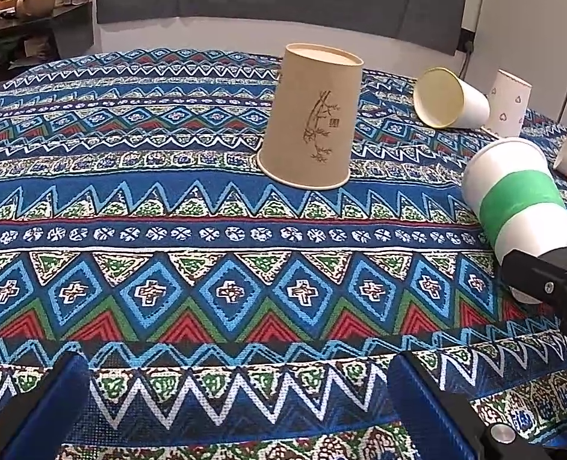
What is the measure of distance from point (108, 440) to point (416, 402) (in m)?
0.100

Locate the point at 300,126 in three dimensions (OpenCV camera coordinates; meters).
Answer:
(0.011, -0.065, 0.227)

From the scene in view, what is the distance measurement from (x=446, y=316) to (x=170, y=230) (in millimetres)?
156

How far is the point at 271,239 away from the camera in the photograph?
20.2 cm

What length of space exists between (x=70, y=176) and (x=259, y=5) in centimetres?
92.8

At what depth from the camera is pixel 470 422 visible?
7.2 centimetres

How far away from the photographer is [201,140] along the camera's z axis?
0.937 feet

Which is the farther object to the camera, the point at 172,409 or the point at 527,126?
the point at 527,126

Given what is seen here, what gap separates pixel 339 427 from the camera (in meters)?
0.121

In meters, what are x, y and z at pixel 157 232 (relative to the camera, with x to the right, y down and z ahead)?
(-0.068, 0.001, 0.192)

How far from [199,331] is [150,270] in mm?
44

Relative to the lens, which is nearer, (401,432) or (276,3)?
(401,432)

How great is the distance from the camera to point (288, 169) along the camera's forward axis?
0.803ft

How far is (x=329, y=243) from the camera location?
0.208 m

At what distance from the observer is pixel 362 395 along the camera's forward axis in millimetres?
131

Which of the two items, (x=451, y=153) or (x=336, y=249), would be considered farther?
(x=451, y=153)

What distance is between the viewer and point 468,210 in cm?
26.8

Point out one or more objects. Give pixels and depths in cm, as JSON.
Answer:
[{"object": "blue patterned cloth", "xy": [141, 293], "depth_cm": 15.8}, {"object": "brown cup", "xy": [312, 124], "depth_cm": 22.5}]
